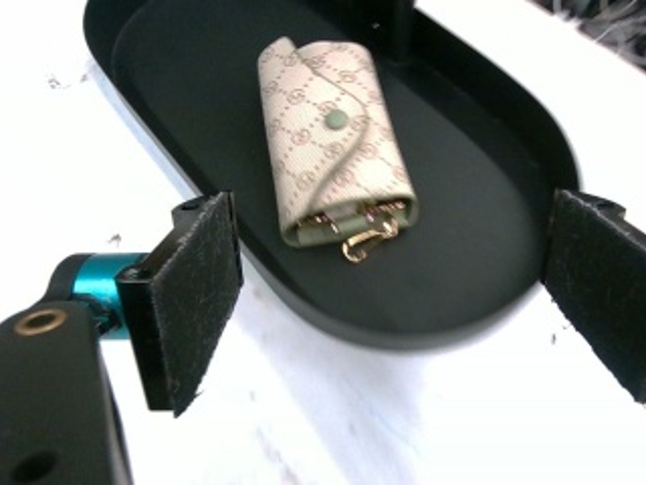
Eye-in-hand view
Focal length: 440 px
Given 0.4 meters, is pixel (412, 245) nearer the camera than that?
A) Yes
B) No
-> A
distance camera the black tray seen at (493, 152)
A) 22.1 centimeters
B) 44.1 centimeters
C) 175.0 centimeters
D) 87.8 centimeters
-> A
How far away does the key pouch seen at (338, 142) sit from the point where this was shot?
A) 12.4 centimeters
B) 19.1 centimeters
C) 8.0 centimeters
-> B
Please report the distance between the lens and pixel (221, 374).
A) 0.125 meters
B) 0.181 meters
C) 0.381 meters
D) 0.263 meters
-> B
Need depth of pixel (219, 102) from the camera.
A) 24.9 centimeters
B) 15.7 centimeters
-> A
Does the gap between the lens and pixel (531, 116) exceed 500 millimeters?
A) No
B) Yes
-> A
